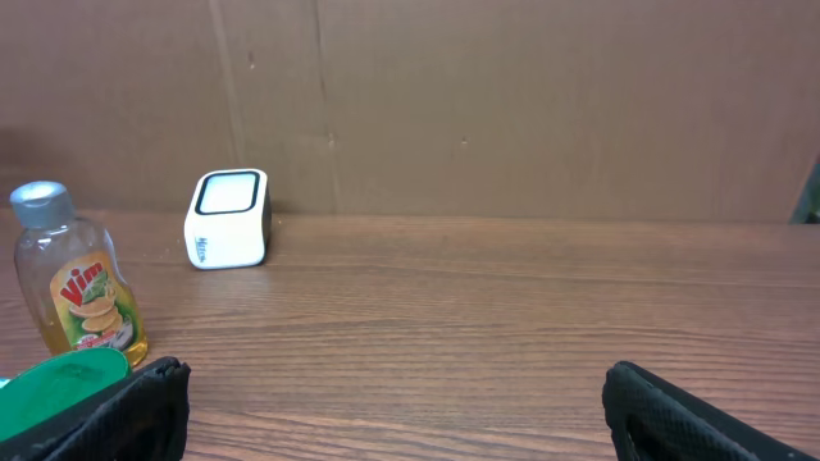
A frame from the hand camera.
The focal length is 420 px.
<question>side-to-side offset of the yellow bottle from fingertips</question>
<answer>24.5 centimeters left</answer>
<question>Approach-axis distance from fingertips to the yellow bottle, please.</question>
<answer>18.4 centimeters</answer>
